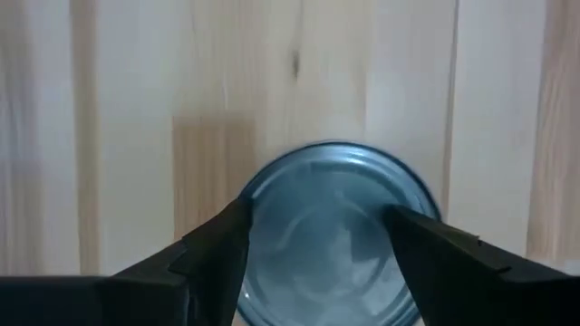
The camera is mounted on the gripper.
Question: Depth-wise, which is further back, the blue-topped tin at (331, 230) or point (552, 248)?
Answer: Point (552, 248).

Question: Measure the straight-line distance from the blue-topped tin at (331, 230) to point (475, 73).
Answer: About 10.1 centimetres.

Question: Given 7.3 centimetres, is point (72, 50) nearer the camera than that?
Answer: No.

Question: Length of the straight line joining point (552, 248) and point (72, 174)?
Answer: About 23.0 centimetres.

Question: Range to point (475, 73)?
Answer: About 13.7 centimetres.

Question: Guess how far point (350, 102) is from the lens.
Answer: About 13.4 centimetres.

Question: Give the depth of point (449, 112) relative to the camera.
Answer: About 13.7 centimetres.

